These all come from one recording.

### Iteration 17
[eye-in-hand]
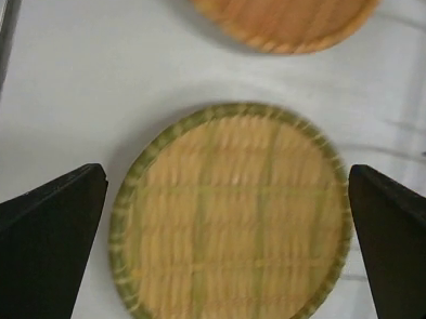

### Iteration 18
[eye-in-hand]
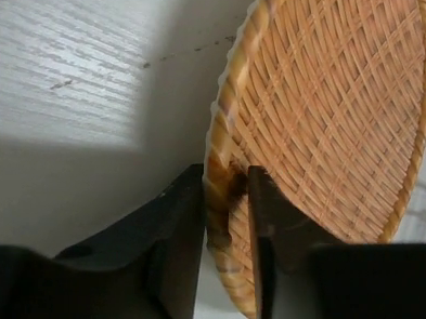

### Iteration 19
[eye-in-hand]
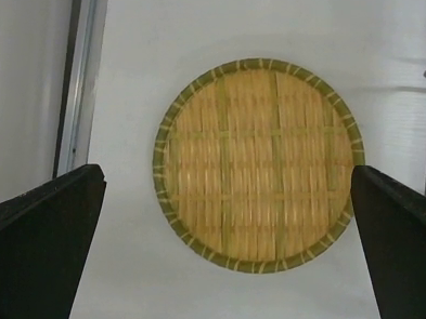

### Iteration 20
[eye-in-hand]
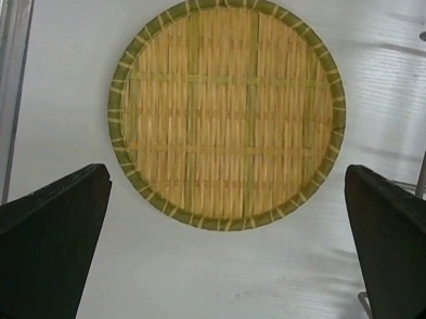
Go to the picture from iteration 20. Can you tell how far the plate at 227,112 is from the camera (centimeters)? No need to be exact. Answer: 33 centimeters.
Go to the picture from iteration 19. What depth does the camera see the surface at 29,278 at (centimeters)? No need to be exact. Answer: 10 centimeters.
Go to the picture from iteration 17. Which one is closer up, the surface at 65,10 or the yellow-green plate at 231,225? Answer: The surface at 65,10.
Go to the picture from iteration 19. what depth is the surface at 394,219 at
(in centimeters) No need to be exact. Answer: 11 centimeters.
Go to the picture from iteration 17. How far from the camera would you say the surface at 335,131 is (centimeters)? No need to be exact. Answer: 33 centimeters.
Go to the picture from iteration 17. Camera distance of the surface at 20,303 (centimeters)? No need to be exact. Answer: 10 centimeters.
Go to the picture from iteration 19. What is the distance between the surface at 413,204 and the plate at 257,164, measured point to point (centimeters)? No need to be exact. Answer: 26 centimeters.
